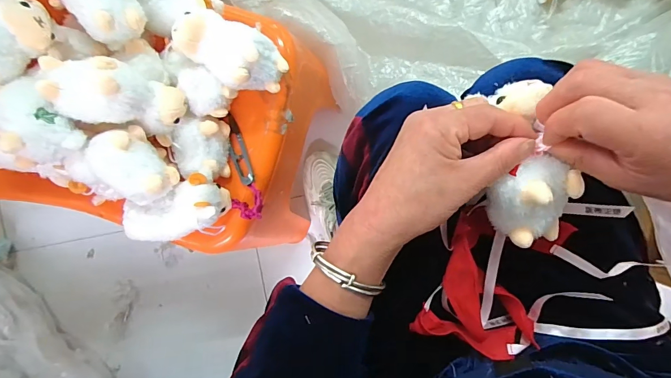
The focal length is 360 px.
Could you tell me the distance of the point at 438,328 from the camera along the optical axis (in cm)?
32.3

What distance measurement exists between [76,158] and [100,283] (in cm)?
60.2

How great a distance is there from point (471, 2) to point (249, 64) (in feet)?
1.84

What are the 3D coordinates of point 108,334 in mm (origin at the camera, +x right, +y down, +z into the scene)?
(-513, 331, 843)

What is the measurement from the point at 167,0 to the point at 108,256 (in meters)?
0.66

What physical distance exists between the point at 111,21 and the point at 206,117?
12.6cm

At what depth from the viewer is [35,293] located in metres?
0.82

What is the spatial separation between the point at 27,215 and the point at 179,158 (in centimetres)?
68.7

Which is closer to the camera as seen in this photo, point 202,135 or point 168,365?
point 202,135

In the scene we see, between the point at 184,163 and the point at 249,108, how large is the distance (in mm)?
107

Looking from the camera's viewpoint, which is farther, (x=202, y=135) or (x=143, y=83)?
(x=202, y=135)

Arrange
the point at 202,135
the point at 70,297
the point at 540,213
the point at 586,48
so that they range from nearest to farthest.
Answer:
the point at 540,213 < the point at 202,135 < the point at 586,48 < the point at 70,297

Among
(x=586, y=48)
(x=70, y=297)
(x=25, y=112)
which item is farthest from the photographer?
(x=70, y=297)

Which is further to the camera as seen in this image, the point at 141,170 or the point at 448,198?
the point at 141,170

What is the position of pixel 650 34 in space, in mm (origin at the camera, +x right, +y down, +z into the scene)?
(577, -281, 651)

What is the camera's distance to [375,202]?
0.26m

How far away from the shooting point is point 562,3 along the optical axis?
0.72 m

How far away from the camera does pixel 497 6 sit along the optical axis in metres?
0.75

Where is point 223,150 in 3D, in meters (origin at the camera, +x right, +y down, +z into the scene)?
(-0.141, -0.048, 0.471)

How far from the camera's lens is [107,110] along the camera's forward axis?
0.38 meters

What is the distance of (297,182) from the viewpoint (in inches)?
30.77

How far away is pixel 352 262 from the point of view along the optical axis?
0.26 m

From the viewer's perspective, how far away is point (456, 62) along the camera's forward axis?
61.0 centimetres
